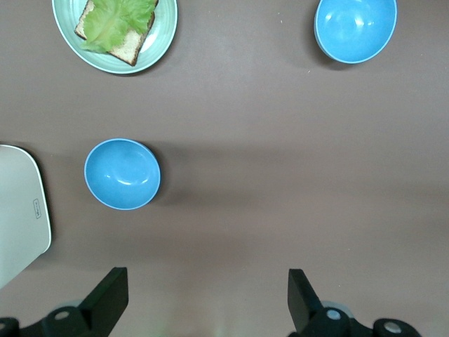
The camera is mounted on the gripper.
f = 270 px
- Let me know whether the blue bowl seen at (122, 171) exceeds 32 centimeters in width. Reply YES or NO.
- NO
